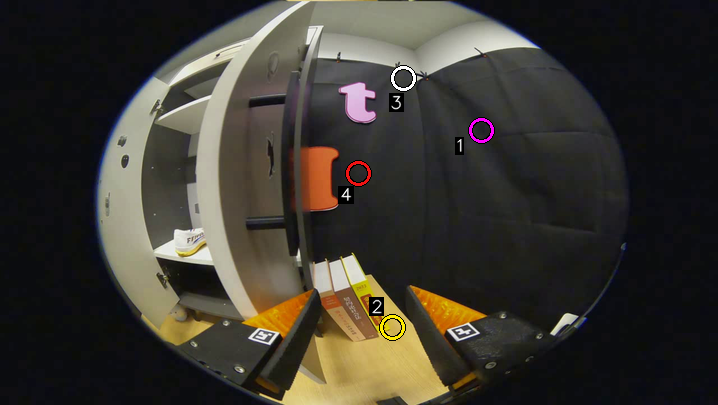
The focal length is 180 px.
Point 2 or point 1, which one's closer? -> point 2
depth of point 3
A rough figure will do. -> 84 centimeters
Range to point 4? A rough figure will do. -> 81 centimeters
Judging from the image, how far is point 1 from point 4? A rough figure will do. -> 63 centimeters
